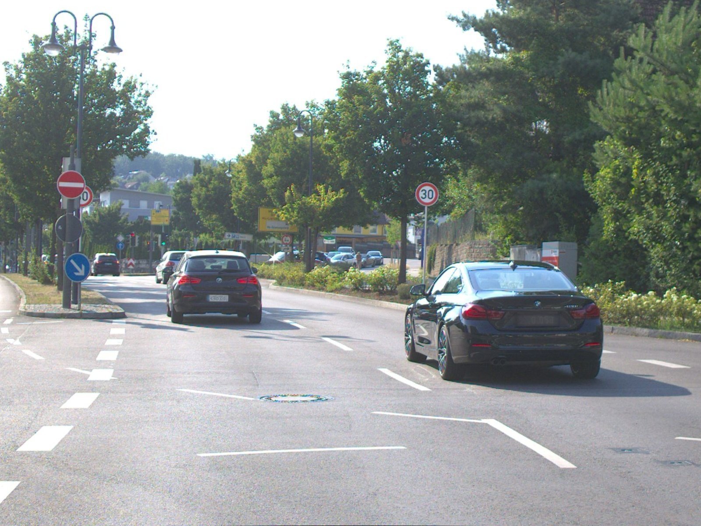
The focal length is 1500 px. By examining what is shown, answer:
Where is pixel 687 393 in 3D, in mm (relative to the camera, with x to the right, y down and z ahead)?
(3551, 1363, 15850)

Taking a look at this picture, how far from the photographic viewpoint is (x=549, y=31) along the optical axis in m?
40.9

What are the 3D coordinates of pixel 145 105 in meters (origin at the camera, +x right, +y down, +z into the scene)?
(-5.96, -4.56, 43.66)

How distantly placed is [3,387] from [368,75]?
28.1 meters

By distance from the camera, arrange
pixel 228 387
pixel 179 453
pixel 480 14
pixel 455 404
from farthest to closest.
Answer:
pixel 480 14, pixel 228 387, pixel 455 404, pixel 179 453

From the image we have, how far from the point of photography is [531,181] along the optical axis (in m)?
41.9

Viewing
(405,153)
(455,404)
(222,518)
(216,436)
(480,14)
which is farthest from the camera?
(480,14)

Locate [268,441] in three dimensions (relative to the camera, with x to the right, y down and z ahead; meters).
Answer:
(-0.63, 1.38, 11.63)

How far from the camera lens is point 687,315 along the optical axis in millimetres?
26233

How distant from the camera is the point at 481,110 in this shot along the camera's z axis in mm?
40960

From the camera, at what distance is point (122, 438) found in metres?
11.7

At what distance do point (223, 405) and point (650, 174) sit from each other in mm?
20439

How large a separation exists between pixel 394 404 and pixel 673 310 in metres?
13.1

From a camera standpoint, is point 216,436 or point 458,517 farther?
point 216,436

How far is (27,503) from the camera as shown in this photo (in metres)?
8.70

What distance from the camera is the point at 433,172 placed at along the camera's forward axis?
40724 mm

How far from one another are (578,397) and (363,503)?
23.0 feet

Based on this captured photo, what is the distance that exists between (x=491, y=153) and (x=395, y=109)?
2902 mm

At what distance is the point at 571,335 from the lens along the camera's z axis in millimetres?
16428

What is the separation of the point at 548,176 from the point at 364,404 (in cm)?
2747

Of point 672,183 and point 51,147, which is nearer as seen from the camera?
point 672,183

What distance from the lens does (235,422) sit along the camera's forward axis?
42.7ft

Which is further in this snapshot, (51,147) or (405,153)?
(51,147)
